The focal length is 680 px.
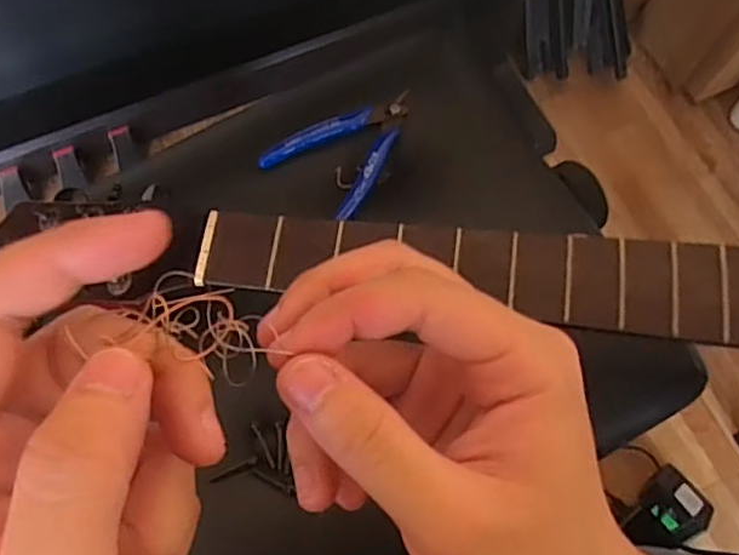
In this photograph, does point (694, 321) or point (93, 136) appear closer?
point (694, 321)

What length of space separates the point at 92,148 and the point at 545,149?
0.684 m

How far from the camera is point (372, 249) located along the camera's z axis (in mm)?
223

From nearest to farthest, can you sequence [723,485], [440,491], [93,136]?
[440,491], [723,485], [93,136]

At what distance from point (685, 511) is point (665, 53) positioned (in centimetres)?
71.3

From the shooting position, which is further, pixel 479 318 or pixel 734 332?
pixel 734 332

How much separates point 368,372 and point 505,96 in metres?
0.915

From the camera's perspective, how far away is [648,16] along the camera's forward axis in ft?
3.725

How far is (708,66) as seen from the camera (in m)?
1.085

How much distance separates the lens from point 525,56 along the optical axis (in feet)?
3.642

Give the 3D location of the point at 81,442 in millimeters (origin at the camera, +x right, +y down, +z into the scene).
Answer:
(-59, 34, 136)

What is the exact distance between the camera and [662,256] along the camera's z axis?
0.350 meters

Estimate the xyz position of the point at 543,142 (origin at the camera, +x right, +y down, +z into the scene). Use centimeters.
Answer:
(25.9, -20.2, 104.1)

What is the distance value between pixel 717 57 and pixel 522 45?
287 millimetres

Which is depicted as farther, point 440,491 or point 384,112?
point 384,112

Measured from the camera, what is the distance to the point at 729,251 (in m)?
0.348

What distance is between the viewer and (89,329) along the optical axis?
0.553ft

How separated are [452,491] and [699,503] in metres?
0.775

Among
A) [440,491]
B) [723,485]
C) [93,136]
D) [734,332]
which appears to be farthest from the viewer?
[93,136]

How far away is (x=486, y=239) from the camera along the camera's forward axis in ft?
1.188

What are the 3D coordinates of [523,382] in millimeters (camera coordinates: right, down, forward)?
(43, 30, 194)

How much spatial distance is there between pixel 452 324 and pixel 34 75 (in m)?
1.136

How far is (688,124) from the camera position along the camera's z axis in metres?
1.123
